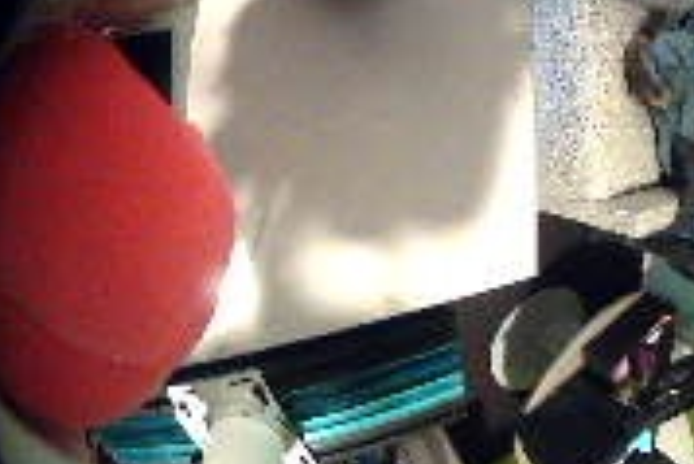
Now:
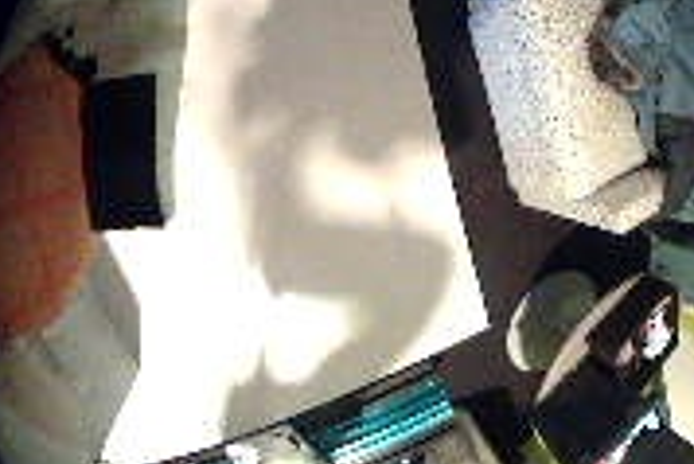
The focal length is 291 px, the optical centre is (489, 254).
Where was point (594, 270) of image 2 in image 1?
[588, 291]
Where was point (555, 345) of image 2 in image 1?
[541, 361]
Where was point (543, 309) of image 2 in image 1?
[532, 326]
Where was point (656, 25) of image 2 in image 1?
[687, 51]
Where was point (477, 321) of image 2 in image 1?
[524, 267]
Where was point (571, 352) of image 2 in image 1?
[568, 361]
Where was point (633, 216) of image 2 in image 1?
[650, 223]
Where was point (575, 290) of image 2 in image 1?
[566, 308]
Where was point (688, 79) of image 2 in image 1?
out of view
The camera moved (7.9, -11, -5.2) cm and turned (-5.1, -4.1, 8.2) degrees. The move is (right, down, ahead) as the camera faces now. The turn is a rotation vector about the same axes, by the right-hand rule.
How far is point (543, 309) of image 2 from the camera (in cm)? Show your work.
Match in image 1: (532, 326)
Lens distortion: small
Without the rotation = (532, 326) rotated by (5.1, 4.1, -8.2) degrees = (561, 292)
Disparity in x = 561 - 543 = 18 px
Pixels from centre = 561 - 489 = 72 px
Depth = (focal length * move right - pixels from centre * move ahead) / disparity = (291 * 7.9 - 72 * (-5.2)) / 18 = (2298.9 - (-374.4)) / 18 = 2673.3 / 18 = 148.5 cm
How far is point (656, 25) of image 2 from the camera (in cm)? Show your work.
Match in image 1: (687, 51)
Lens distortion: too large to triangulate
Depth by eye: about 60.5 cm
